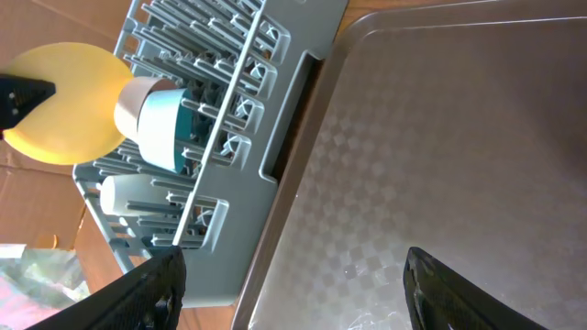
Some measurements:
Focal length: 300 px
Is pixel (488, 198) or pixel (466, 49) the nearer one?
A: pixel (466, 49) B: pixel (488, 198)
B
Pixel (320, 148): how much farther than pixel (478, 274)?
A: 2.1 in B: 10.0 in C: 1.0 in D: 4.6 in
D
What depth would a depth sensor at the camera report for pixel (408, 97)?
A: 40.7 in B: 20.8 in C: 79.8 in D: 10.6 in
D
